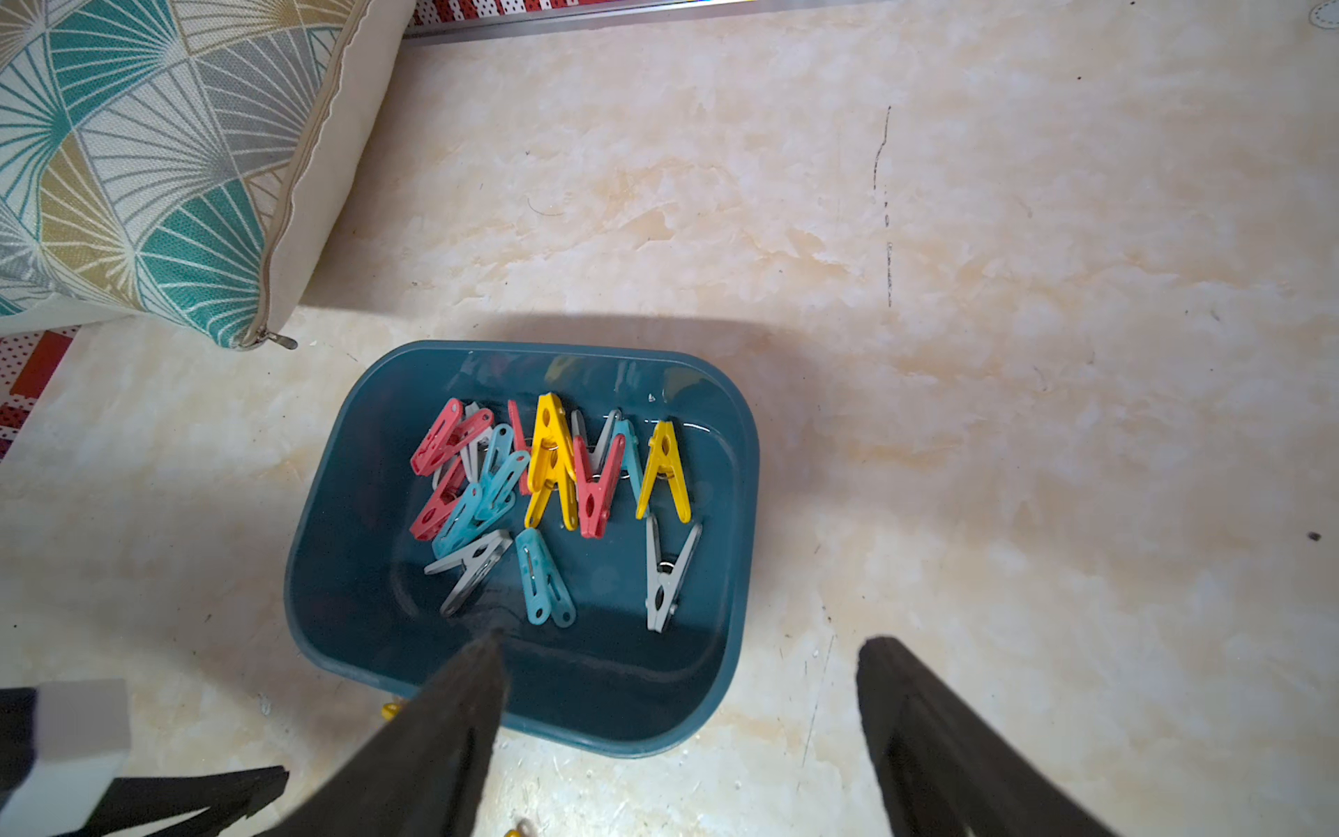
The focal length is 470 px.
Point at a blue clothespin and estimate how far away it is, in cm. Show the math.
Position in the image: (541, 582)
Edge pixels: (536, 529), (551, 615)
Apparent size = √((551 − 536)² + (615 − 529)²) = 87 px
Physical size ≈ 4.8 cm
Depth = focal length × physical size ÷ apparent size = 470 × 4.8 ÷ 87 = 25.9 cm
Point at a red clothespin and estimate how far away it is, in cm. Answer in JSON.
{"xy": [453, 431], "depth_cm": 30.2}
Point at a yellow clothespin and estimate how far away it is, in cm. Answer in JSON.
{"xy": [662, 463], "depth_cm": 26.8}
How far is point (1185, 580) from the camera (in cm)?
21.2
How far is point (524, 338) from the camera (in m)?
0.342
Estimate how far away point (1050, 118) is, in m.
0.295
